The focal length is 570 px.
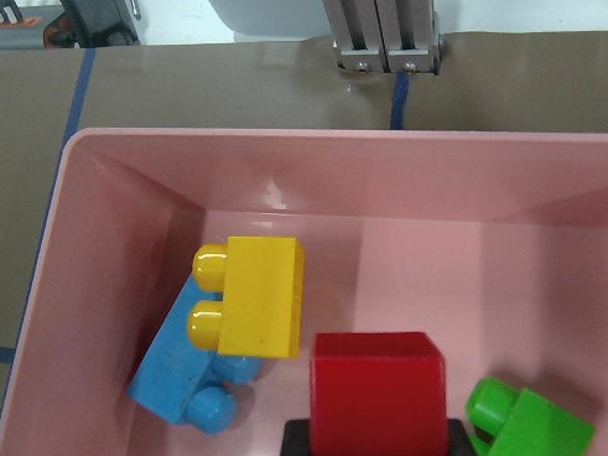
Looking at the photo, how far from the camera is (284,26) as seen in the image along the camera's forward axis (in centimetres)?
48.0

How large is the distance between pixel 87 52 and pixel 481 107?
0.999ft

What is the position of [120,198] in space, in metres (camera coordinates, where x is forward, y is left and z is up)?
(0.344, 0.108, 0.017)

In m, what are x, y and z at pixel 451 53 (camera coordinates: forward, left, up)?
(0.379, -0.098, 0.116)

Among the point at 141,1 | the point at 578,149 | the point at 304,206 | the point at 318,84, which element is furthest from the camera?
the point at 141,1

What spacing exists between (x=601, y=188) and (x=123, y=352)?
0.29m

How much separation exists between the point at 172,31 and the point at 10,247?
9.42 inches

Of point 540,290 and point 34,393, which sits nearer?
point 34,393

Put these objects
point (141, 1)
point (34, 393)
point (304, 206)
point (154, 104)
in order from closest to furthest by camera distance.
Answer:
point (34, 393)
point (304, 206)
point (154, 104)
point (141, 1)

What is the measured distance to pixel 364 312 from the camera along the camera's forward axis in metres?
0.34

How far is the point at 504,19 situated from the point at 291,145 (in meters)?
0.27

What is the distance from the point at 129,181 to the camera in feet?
1.13

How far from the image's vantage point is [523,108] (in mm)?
357

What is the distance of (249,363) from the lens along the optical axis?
324mm

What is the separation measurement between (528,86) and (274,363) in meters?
0.24

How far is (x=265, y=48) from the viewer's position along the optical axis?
16.43 inches

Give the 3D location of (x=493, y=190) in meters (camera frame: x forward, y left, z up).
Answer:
(0.298, -0.100, 0.020)

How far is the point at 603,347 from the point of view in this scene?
0.31 metres

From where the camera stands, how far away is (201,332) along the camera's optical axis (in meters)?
0.31

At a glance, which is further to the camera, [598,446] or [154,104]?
[154,104]

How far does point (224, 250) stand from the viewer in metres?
0.32

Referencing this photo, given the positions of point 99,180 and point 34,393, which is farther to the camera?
point 99,180

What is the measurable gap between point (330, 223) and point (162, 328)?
0.393 ft
